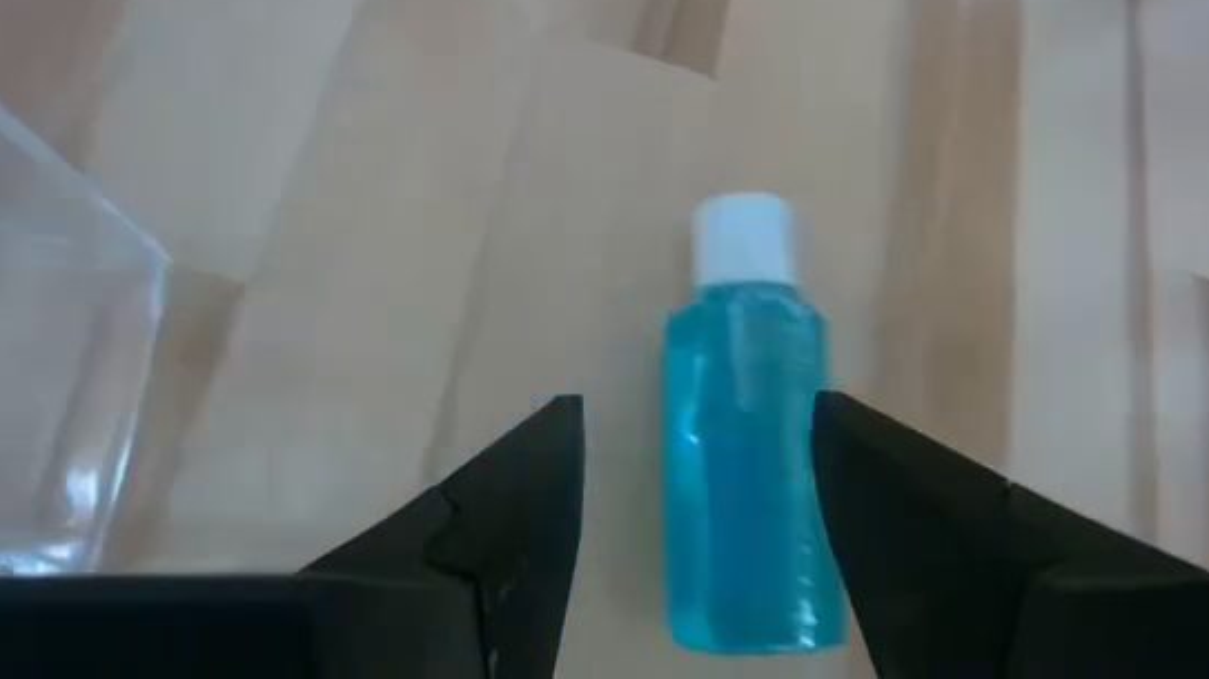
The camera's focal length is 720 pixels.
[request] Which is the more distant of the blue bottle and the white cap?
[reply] the white cap
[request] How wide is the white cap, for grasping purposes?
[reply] 2.1 centimeters
